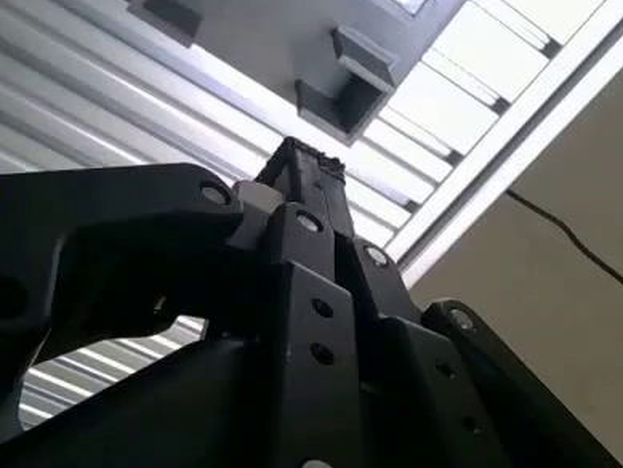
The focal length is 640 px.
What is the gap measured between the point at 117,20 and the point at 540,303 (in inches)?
54.89

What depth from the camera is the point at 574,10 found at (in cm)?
33.0

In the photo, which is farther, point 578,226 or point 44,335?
point 578,226

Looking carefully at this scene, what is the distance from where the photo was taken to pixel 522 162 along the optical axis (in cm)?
37.8

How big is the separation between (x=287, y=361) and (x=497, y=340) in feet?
0.16

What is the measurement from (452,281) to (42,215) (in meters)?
1.46

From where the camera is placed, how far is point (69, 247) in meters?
0.08

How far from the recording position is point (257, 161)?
371mm

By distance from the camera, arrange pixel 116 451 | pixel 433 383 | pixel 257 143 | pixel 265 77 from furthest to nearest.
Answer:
pixel 257 143
pixel 265 77
pixel 433 383
pixel 116 451

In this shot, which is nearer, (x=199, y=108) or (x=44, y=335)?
(x=44, y=335)

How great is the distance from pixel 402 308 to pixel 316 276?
0.82 inches

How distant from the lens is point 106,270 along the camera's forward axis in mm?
95

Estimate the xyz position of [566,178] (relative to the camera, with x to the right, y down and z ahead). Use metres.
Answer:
(0.527, -0.116, 1.332)

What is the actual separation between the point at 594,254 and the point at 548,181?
0.23m

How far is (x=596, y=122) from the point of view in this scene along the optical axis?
1.26 meters

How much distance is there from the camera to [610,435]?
1811 mm

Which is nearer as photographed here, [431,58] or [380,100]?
[380,100]

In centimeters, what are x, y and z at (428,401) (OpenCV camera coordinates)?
(1.5, 2.1, 8.4)

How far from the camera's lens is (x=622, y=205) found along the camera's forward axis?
1376mm

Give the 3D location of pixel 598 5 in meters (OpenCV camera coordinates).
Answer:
(0.149, -0.119, 0.330)

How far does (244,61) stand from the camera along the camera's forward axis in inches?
13.00

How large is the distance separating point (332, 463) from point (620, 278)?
1563 mm

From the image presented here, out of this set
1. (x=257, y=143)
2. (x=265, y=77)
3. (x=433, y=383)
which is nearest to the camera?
(x=433, y=383)
